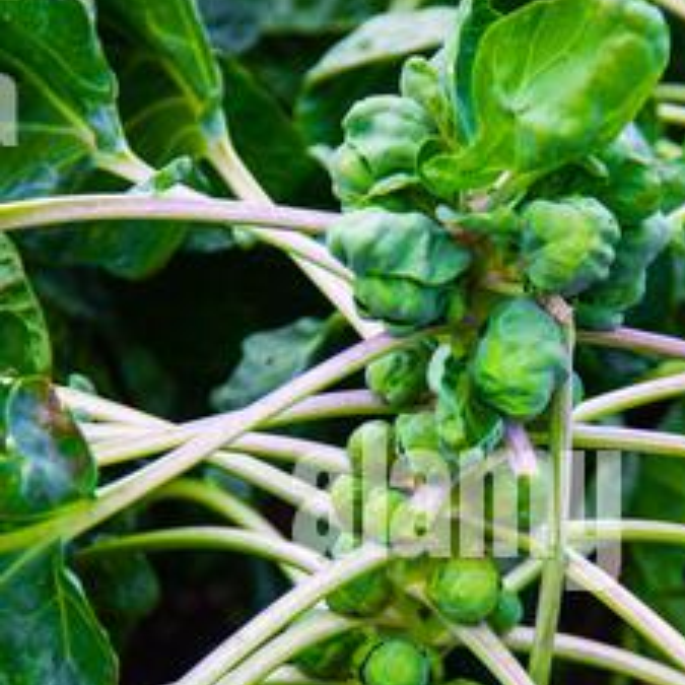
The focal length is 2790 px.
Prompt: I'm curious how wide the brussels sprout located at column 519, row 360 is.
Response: 3.1 centimeters

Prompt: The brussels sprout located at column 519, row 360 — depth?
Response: 92.3 centimeters

